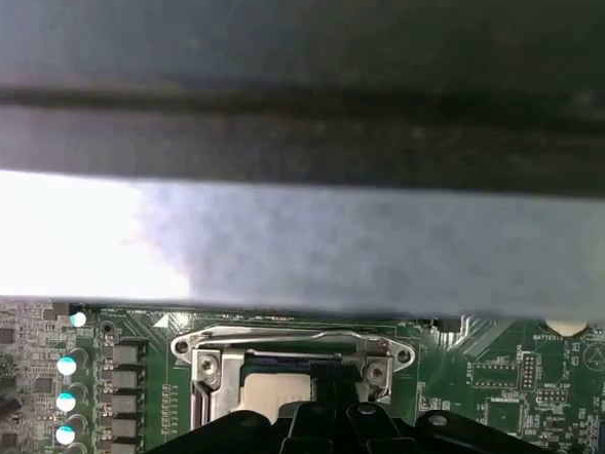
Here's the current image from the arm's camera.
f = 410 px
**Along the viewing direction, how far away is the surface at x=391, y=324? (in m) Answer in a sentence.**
From the viewpoint of this photo, the surface at x=391, y=324 is 0.172 metres away.

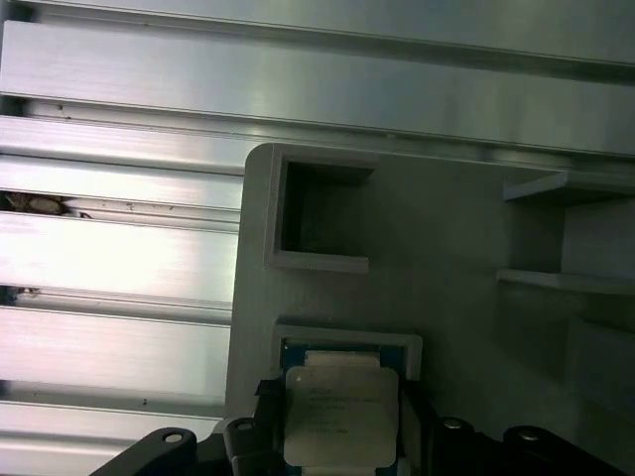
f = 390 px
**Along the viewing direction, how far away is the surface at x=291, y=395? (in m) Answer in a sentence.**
From the viewpoint of this photo, the surface at x=291, y=395 is 0.142 metres away.

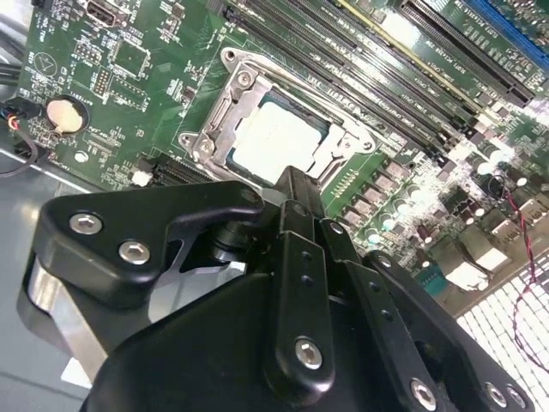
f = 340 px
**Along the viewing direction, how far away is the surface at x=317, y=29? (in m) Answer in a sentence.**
From the viewpoint of this photo, the surface at x=317, y=29 is 0.173 metres away.

